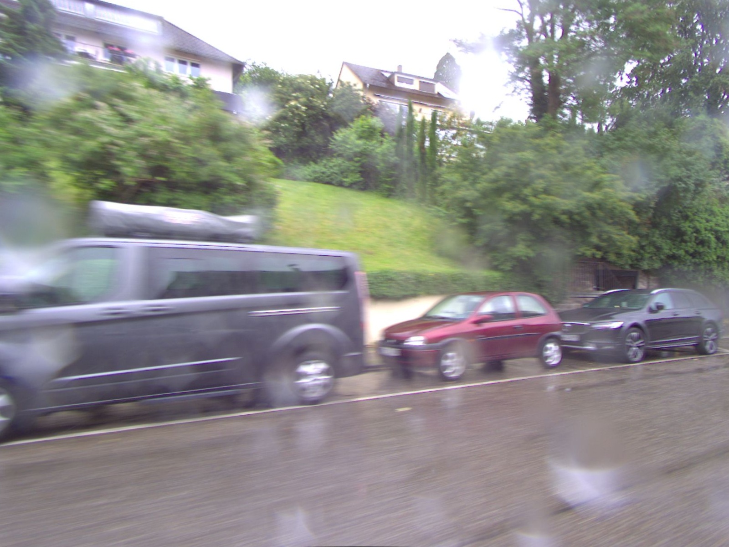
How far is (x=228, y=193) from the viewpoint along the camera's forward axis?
10042 mm

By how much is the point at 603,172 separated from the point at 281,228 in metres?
9.59

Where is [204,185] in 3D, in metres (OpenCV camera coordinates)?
(-3.73, -1.96, 10.43)

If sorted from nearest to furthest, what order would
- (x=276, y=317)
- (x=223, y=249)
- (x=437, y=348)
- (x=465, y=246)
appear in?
(x=276, y=317)
(x=223, y=249)
(x=437, y=348)
(x=465, y=246)

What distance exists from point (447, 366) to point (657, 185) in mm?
12515

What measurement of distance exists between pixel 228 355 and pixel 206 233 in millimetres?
1499

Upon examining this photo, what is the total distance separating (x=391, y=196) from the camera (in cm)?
2162

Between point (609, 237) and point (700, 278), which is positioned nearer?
point (609, 237)

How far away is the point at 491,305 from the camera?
331 inches

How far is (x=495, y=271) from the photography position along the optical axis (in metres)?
13.0

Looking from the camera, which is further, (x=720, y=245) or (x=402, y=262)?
(x=720, y=245)

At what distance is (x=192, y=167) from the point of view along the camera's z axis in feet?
30.9

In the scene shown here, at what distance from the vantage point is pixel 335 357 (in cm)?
580

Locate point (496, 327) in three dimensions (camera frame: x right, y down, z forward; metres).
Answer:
(2.27, 0.88, 7.71)

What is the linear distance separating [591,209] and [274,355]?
10512 mm

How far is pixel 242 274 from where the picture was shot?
5.37 m

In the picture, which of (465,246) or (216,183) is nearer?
(216,183)

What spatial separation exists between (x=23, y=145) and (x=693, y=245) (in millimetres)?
22197

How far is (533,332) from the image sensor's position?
8.20 metres

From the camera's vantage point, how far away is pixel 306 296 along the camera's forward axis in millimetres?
5716

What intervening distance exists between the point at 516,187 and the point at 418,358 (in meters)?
7.14

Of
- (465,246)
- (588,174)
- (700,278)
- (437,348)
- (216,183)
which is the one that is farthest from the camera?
(700,278)

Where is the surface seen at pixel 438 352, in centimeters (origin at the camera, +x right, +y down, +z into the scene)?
(116, 120, 711)
